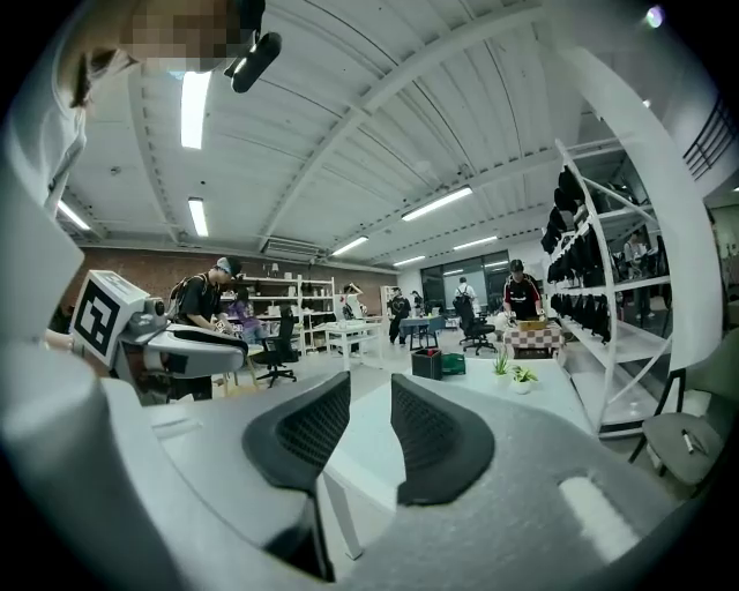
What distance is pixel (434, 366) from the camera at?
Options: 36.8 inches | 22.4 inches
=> 22.4 inches
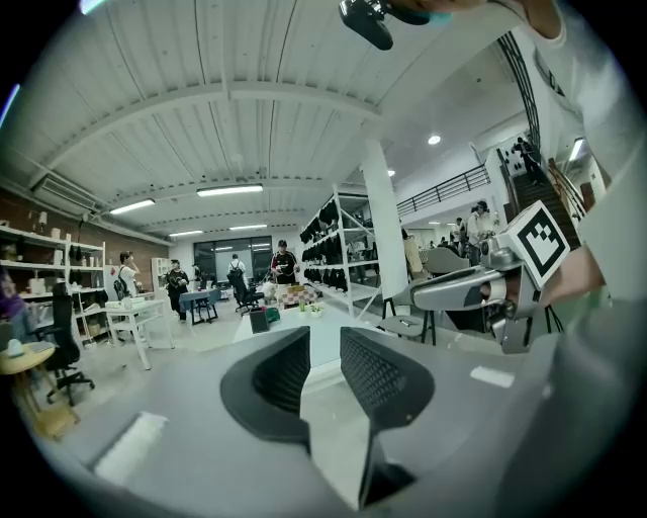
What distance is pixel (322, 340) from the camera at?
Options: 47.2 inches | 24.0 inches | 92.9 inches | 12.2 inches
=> 24.0 inches
